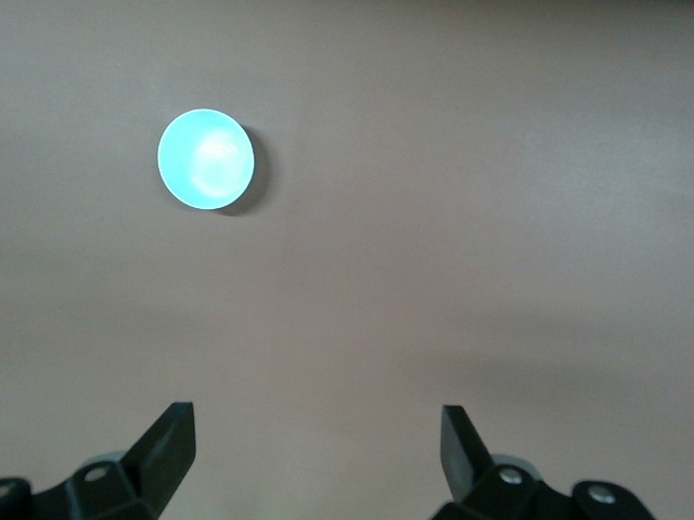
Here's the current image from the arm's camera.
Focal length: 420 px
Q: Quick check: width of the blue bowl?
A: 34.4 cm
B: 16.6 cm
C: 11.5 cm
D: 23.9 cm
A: C
